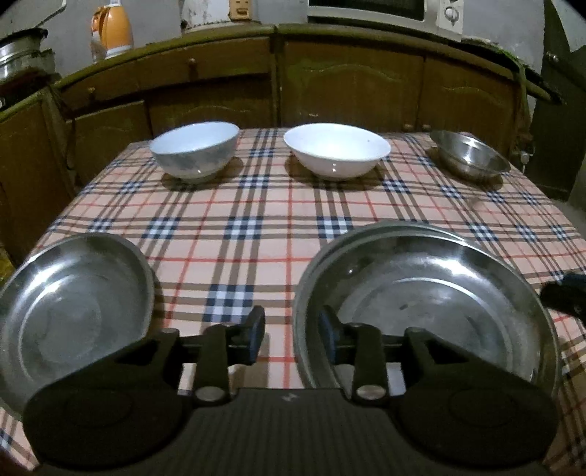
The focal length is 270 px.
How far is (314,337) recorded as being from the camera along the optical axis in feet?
0.542

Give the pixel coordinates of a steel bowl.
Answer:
[470,157]

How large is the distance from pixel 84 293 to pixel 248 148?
36.1 centimetres

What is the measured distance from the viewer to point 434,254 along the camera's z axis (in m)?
0.225

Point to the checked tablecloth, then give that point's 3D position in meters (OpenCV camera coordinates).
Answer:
(256, 219), at (-0.042, -0.035, 0.310)

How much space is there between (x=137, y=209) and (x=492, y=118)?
93.6 cm

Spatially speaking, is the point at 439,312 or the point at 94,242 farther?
the point at 94,242

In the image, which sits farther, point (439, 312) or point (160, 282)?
point (160, 282)

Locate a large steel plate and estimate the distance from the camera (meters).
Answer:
(439, 293), 0.210 meters

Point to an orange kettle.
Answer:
[111,33]

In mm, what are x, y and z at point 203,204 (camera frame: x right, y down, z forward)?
(-114, -59, 334)

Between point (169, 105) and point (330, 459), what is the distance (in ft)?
2.739

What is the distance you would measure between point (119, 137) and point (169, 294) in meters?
0.744

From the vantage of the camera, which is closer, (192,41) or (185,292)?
(185,292)

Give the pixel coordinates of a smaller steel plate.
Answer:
(73, 311)

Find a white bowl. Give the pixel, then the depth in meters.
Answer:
[337,150], 0.409 meters

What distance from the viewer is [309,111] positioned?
2.153ft

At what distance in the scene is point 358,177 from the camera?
38.4cm

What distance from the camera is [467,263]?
21.4cm

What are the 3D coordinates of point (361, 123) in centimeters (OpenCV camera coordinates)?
(18.6, -34.2, 66.8)

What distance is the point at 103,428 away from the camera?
3.8 cm

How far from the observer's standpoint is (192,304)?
224 mm

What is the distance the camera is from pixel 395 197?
0.350 metres
